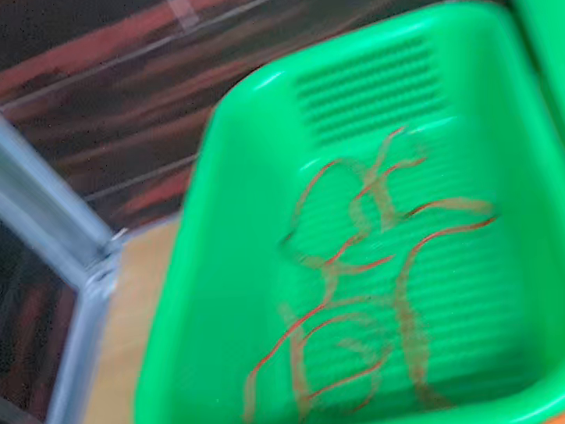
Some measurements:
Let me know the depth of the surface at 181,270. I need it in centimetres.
~38 centimetres

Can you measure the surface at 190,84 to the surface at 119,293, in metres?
~0.20 metres

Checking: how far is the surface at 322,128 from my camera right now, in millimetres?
~538 millimetres

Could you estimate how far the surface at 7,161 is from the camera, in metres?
~0.59 metres

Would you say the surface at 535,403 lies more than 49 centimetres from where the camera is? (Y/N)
N

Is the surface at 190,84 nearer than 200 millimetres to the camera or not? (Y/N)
N

